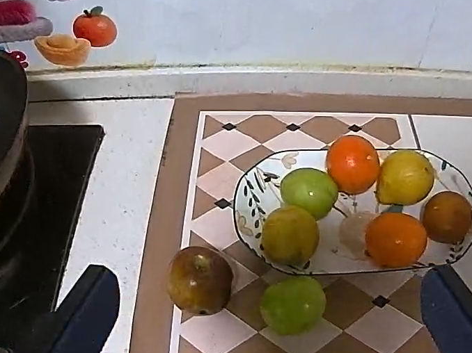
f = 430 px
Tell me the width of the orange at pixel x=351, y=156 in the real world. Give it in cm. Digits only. 5.5
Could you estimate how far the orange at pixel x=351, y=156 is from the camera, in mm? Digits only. 441
